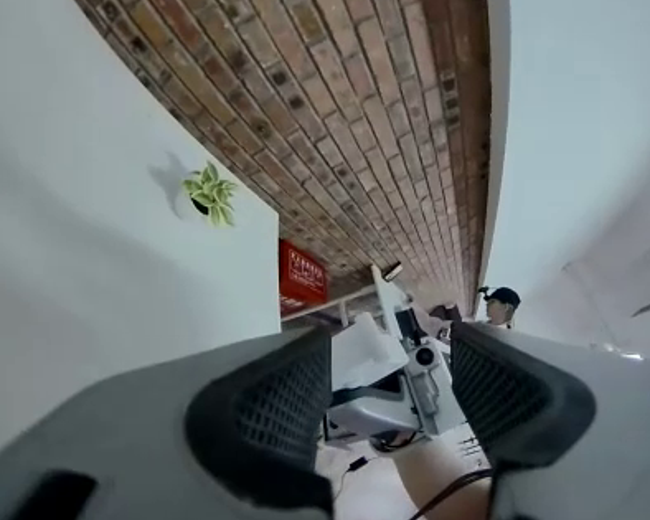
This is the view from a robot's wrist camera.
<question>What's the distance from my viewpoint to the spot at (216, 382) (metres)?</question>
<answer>Roughly 0.064m.</answer>
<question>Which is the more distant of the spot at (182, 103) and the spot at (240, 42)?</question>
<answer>The spot at (182, 103).</answer>
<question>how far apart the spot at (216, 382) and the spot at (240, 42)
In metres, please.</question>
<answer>Roughly 0.622m.</answer>
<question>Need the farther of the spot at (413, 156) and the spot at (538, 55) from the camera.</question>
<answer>The spot at (413, 156).</answer>
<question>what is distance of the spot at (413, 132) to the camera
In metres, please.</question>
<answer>Roughly 0.667m.</answer>
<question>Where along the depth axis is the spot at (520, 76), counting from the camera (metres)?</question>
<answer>Roughly 0.360m.</answer>
